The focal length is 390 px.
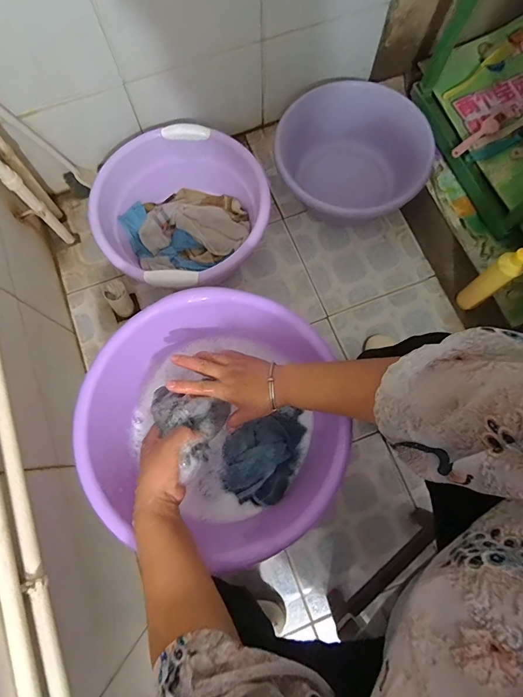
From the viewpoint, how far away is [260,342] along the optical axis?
0.630 m

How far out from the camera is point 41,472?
62.4 centimetres

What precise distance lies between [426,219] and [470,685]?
3.122 ft

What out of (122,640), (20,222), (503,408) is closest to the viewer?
(503,408)

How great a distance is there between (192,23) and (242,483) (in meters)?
0.920

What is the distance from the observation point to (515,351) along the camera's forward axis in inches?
14.21

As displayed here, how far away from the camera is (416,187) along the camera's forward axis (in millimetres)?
904

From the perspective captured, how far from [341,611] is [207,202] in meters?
0.990

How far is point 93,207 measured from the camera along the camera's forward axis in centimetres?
82.4

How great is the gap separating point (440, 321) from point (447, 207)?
1.002 ft

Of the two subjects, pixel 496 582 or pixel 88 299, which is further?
pixel 88 299

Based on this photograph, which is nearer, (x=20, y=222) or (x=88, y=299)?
(x=20, y=222)

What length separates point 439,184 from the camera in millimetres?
1023

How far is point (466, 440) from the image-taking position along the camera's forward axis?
359 mm

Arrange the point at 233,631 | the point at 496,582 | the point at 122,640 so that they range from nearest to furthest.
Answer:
the point at 496,582 → the point at 233,631 → the point at 122,640

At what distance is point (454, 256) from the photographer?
955 millimetres

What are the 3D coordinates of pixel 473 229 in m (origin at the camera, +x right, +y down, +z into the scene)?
(0.532, -0.299, 0.968)

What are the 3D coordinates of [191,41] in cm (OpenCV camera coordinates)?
(-15.3, -66.8, 83.9)

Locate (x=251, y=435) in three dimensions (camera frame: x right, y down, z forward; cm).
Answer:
(-1.5, 13.2, 58.1)

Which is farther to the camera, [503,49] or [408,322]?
[503,49]

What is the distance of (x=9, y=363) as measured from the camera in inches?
24.46

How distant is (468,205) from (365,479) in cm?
72.6

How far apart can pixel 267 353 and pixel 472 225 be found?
693mm
